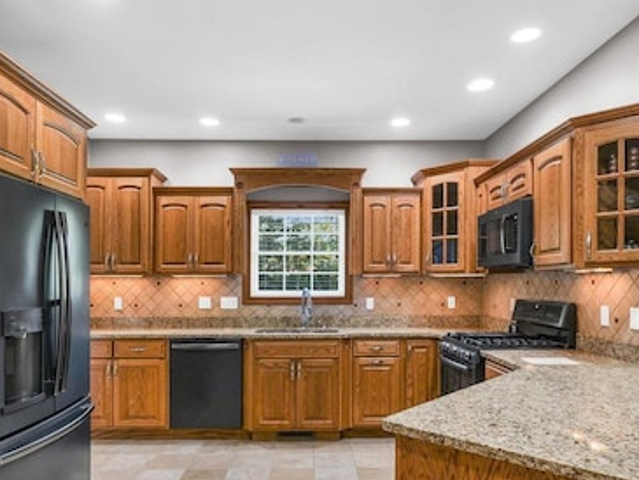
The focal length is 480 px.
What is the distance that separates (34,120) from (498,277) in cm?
386

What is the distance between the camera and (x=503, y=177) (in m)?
3.72

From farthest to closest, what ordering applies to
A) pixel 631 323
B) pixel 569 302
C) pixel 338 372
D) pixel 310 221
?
1. pixel 310 221
2. pixel 338 372
3. pixel 569 302
4. pixel 631 323

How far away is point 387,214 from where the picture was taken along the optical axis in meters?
4.64

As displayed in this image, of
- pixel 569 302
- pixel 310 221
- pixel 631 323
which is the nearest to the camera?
pixel 631 323

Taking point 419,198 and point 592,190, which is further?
point 419,198

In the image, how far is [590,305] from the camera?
306 centimetres

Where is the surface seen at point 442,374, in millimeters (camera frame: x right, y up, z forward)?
(1027, -1129, 3921)

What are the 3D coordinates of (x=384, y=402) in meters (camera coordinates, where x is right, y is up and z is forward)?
(0.57, -1.43, 4.11)

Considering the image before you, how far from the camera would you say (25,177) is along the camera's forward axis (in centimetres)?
228

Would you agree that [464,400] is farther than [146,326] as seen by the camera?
No

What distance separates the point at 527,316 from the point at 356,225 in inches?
68.1

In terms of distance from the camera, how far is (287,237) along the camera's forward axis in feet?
16.2

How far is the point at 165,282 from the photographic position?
15.6 ft

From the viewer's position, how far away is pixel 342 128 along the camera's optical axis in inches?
181

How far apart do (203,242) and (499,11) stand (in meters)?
3.05

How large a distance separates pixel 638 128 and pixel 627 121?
0.24 feet

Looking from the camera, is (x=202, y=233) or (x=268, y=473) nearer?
(x=268, y=473)

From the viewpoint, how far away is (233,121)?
4384 mm

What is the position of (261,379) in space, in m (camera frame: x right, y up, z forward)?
(-0.50, -1.22, 4.07)

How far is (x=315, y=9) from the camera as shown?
8.67ft

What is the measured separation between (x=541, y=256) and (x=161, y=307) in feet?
11.4

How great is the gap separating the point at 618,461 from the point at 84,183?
2.91 meters
